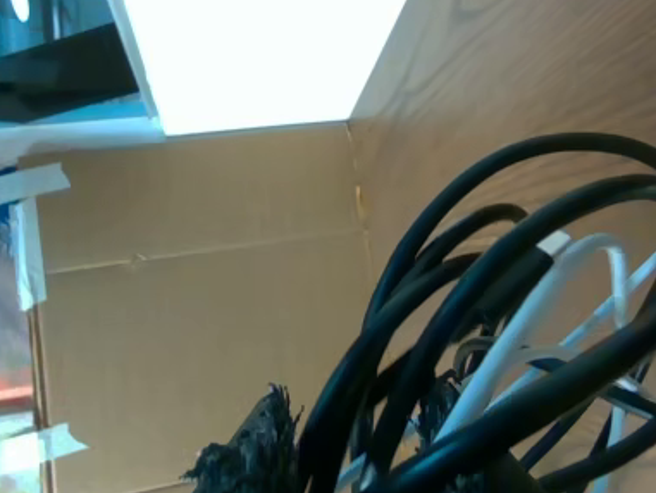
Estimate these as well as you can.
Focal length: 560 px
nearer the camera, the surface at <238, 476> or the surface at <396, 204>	The surface at <238, 476>.
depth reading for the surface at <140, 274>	99 centimeters.
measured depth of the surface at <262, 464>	8 centimeters.
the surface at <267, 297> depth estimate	102 centimeters.
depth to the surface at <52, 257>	97 centimeters.
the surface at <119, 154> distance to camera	103 centimeters.
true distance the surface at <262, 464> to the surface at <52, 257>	101 centimeters.
